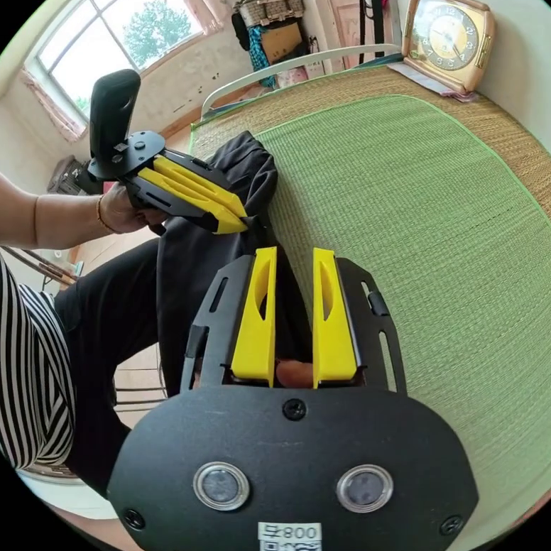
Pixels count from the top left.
<question>Does the spot at x=448, y=354 sit beyond the 110mm mark from the camera? Reply YES or NO.</question>
<answer>YES</answer>
<question>Would the spot at x=466, y=203 be farther from the viewpoint than the spot at x=392, y=131? Reply YES or NO.</question>
<answer>NO</answer>
<question>What's farther from the viewpoint: the spot at x=463, y=158 or the spot at x=419, y=415?</question>
<answer>spot at x=463, y=158</answer>
<question>Let me check the distance from the spot at x=432, y=130 to the spot at x=448, y=354. Answer in millimeters.</question>
<answer>433</answer>
<question>Tell me the distance from the viewpoint to the spot at x=432, y=130. Answer in millimeters.</question>
<answer>264</answer>
